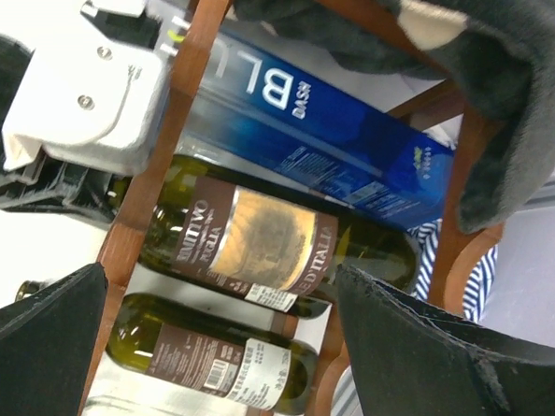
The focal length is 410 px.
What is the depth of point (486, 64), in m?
0.216
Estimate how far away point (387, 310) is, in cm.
10.2
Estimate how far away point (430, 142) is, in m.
0.324
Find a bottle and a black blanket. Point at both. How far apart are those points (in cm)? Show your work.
Bottle: pixel (226, 359), depth: about 36.6 cm
Black blanket: pixel (529, 51), depth: about 18.4 cm
Offset across the image: about 24.3 cm
Depth offset = 36.6 - 18.4 = 18.2 cm
Straight-line distance = sqrt(offset across the image^2 + depth offset^2) = sqrt(24.3^2 + 18.2^2) = 30.4 cm
